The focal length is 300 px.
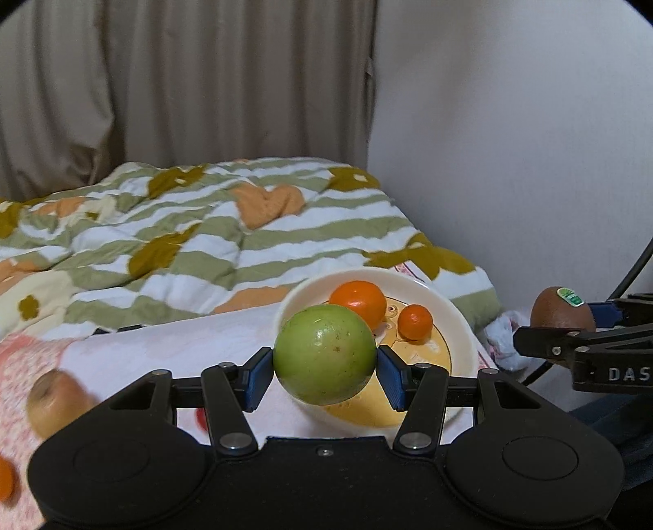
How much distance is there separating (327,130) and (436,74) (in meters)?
0.654

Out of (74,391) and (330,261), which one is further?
(330,261)

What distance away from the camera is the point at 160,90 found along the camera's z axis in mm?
919

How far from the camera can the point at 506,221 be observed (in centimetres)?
69.0

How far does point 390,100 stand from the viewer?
102.0 centimetres

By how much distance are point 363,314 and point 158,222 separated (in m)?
0.722

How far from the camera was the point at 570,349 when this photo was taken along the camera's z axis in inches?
4.42

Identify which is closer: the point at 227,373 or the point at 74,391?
the point at 227,373

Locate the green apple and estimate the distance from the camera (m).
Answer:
(325, 354), 0.127 m

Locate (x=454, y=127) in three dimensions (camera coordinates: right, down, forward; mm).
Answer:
(386, -475, 775)

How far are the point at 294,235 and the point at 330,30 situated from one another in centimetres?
96.4

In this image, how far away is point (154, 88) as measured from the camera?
89.3 centimetres

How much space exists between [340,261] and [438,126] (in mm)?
606

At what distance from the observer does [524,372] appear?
0.687 metres

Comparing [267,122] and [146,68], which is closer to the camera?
[146,68]

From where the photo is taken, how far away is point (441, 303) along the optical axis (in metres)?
0.321

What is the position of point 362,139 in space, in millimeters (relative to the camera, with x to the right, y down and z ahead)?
(162, -652, 1256)

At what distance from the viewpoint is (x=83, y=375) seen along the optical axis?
0.771 ft

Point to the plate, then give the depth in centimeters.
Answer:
(461, 326), 29.6 centimeters
